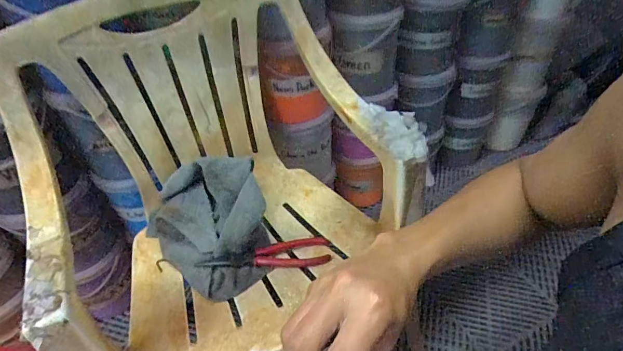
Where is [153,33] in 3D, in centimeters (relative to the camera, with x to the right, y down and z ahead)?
(-21.9, -19.8, 53.8)

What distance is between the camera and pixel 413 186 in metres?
0.503

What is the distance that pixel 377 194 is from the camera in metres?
0.999

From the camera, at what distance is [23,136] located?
0.476m

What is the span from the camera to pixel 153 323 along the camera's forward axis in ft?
1.603

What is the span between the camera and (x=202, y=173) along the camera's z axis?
0.562 metres

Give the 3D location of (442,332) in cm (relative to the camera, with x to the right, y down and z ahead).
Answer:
(26.2, 31.3, 77.2)

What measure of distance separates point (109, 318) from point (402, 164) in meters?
0.728

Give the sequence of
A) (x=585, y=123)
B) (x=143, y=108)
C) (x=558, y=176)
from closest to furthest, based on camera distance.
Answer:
1. (x=585, y=123)
2. (x=558, y=176)
3. (x=143, y=108)

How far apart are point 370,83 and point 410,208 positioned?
14.77 inches

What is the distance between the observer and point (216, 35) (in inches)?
22.50

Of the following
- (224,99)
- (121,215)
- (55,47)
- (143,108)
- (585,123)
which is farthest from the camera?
(121,215)

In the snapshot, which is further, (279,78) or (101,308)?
(101,308)

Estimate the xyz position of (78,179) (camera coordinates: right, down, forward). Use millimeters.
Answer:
(-411, 7, 680)

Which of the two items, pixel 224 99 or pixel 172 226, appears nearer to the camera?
pixel 172 226

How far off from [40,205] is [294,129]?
17.12 inches

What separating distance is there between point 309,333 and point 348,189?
733 millimetres

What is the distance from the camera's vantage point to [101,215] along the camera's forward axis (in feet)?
2.382

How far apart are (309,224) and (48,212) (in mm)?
347

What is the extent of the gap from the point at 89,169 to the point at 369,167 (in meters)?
0.581

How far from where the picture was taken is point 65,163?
0.663 m

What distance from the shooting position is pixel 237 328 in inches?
19.04

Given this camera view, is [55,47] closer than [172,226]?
Yes
